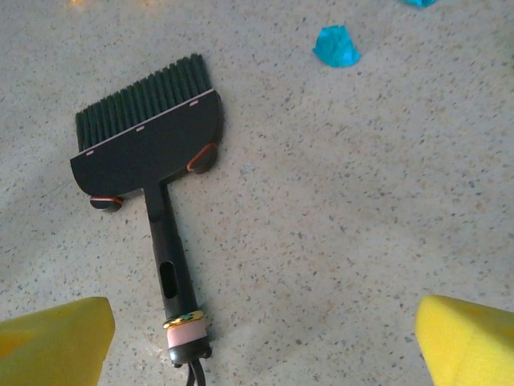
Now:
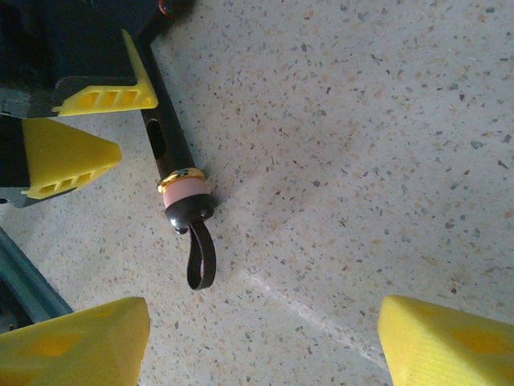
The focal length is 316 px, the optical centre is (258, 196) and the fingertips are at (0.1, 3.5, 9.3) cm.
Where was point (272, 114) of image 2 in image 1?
[269, 278]
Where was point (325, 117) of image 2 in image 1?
[310, 293]
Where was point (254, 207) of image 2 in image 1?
[244, 350]
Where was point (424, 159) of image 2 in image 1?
[376, 341]
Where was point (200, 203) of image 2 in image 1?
[202, 346]
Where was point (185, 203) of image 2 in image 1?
[189, 345]
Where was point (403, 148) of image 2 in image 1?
[363, 330]
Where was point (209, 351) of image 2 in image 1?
out of view
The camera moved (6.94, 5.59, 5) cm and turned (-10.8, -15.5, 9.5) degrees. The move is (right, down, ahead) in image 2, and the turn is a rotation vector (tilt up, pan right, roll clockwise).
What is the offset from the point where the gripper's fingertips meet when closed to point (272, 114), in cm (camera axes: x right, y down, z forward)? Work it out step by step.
Match in image 1: (269, 278)
Lens distortion: small
Corrected for the turn = (269, 278) rotated by (10.8, 15.5, -9.5) degrees = (365, 209)
Disparity in y = 209 - 114 = 95 px
Pixels from centre = 209 - 196 = 13 px
Depth = (focal length × move down - pixels from centre × move ahead) / disparity = (316 × 5.59 - 13 × 5) / 95 = (1766.44 - 65) / 95 = 1701.44 / 95 = 17.9 cm
Right of the camera = (x - centre x) × depth / focal length = (272 - 258) × 17.9 / 316 = 0.8 cm
Down from the camera = (y - centre y) × depth / focal length = (114 - 196) × 17.9 / 316 = -4.6 cm
Offset = (right, down, depth) - fingertips = (0.8, -4.6, 17.9) - (0.1, 3.5, 9.3) = (0.7, -8.1, 8.6) cm
Would closing now pinch that exact spot? no
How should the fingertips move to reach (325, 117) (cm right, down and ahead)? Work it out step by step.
Match in image 1: (310, 293)
Lens distortion: small
Corrected for the turn = (310, 293) rotated by (10.8, 15.5, -9.5) degrees = (412, 219)
Disparity in y = 219 - 117 = 102 px
Pixels from centre = 219 - 196 = 23 px
Depth = (focal length × move down - pixels from centre × move ahead) / disparity = (316 × 5.59 - 23 × 5) / 102 = (1766.44 - 115) / 102 = 1651.44 / 102 = 16.2 cm
Right of the camera = (x - centre x) × depth / focal length = (325 - 258) × 16.2 / 316 = 3.4 cm
Down from the camera = (y - centre y) × depth / focal length = (117 - 196) × 16.2 / 316 = -4.0 cm
Offset = (right, down, depth) - fingertips = (3.4, -4.0, 16.2) - (0.1, 3.5, 9.3) = (3.3, -7.5, 6.9) cm
Would closing now pinch that exact spot? no
